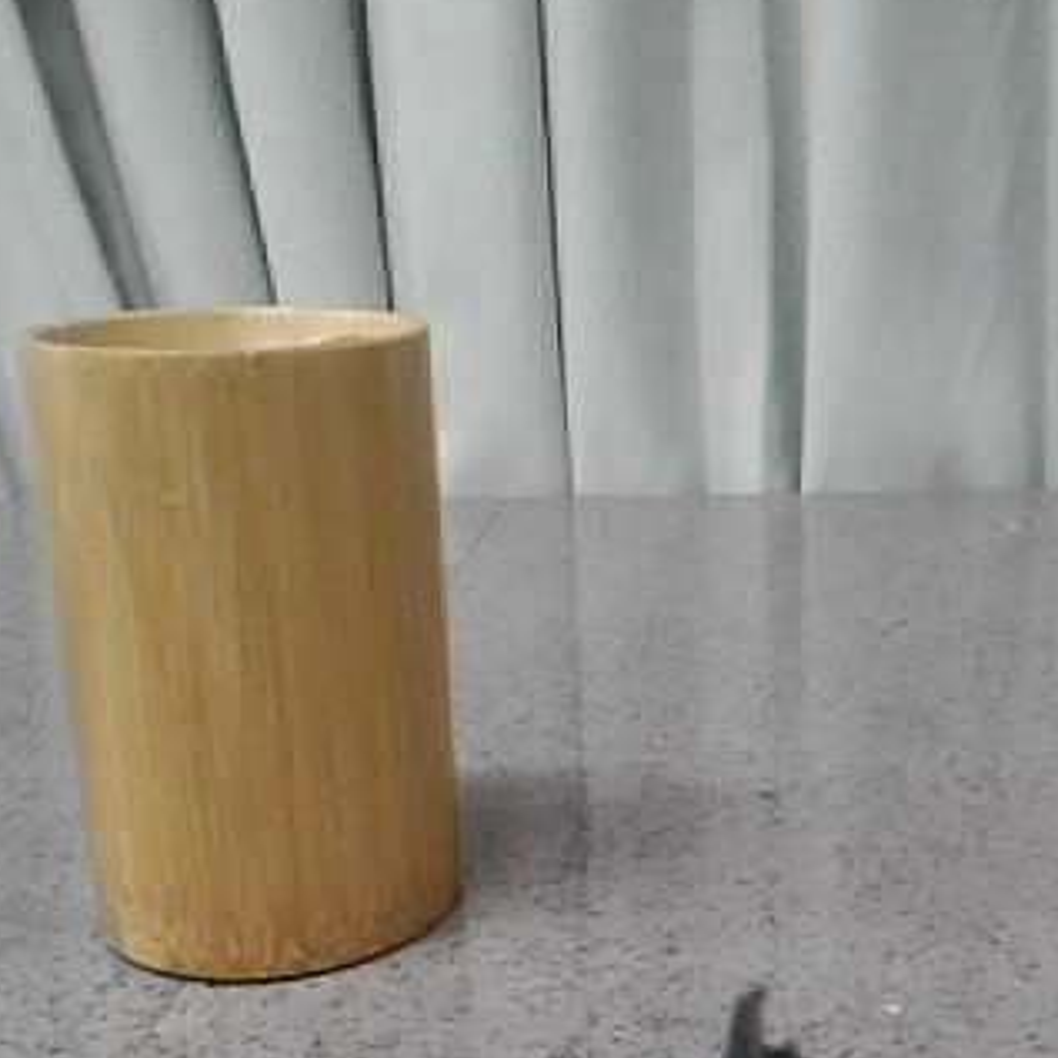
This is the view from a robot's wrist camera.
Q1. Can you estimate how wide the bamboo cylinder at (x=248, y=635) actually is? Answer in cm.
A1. Roughly 7.8 cm.

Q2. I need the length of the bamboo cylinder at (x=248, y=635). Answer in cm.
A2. Estimated 15.0 cm.

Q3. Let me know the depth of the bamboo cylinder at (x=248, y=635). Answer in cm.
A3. About 32.1 cm from the camera.

